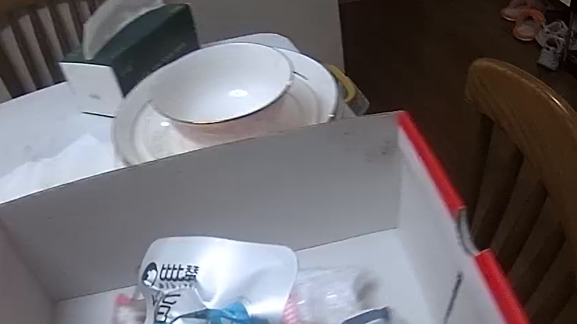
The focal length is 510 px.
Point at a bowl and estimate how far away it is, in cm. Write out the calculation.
Pixel: (223, 82)
Edges: (150, 98), (292, 68)
Size in the image = sqrt((292 - 150)**2 + (98 - 68)**2) = 145 px
Real size ~ 11.7 cm
Distance from the camera = focal length * real size / size in the image = 510 * 11.7 / 145 = 41.2 cm
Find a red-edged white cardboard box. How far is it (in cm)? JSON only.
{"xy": [359, 192], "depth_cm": 33.2}
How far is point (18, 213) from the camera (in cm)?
31.6
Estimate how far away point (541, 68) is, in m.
1.658
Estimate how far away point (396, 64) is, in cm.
181.9
